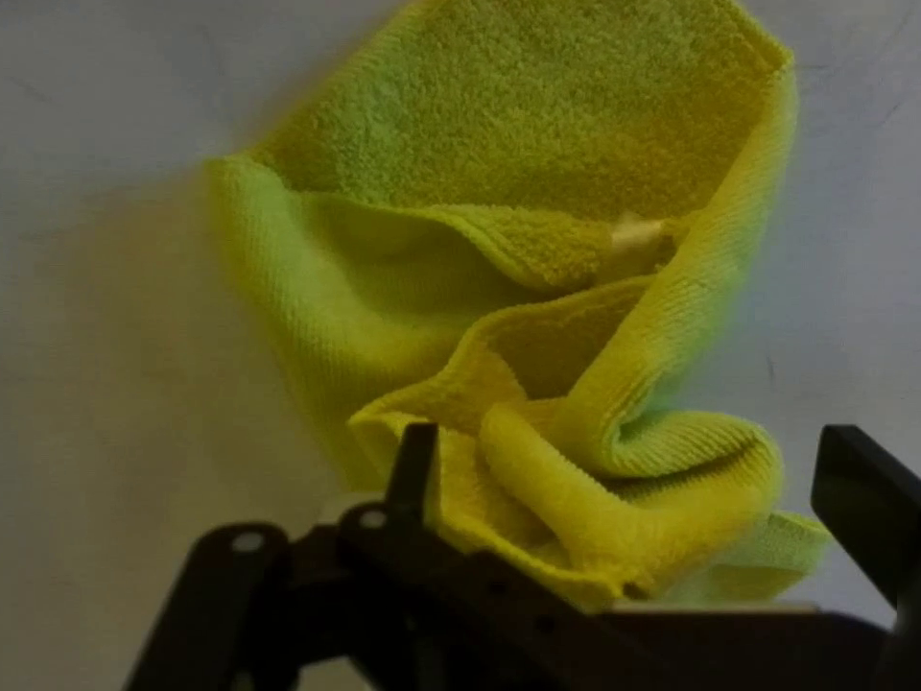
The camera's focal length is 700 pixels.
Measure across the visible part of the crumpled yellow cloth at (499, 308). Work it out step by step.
Physical span ≈ 13.7 cm
Edge pixels: (261, 326), (735, 291)
Span in the image = √((735 - 261)² + (326 - 291)²) = 475 px
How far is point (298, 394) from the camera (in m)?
0.212
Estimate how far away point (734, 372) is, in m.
0.251
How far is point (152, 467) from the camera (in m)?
0.233
